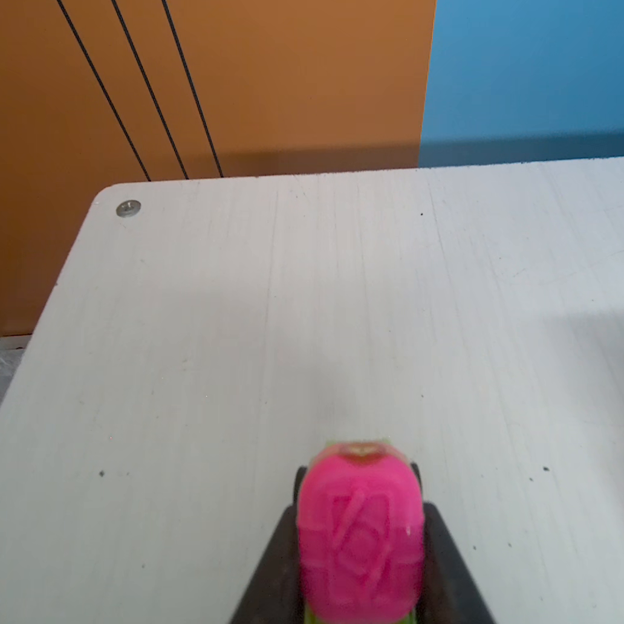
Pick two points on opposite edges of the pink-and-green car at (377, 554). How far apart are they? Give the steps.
Real size ~ 2.3 cm
Edge pixels: (300, 554), (424, 554)
Size in the image = 424 - 300 = 124 px
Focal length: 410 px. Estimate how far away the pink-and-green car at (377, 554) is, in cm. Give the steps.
Distance = focal length * real size / size in the image = 410 * 2.3 / 124 = 7.6 cm
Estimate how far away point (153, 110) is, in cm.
36.0
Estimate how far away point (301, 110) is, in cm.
36.9
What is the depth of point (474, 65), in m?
0.349
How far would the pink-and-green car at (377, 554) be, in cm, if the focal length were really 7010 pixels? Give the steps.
Distance = focal length * real size / size in the image = 7010 * 2.3 / 124 = 130.0 cm
